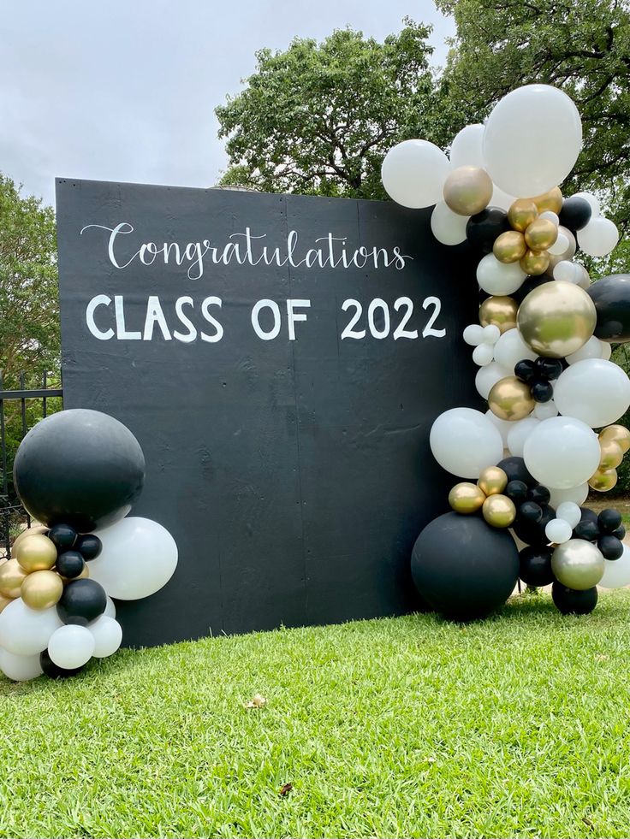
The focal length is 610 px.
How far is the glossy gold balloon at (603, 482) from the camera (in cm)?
381.4
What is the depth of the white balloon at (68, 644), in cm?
289.6
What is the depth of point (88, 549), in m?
3.143
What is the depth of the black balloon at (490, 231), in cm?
394.1
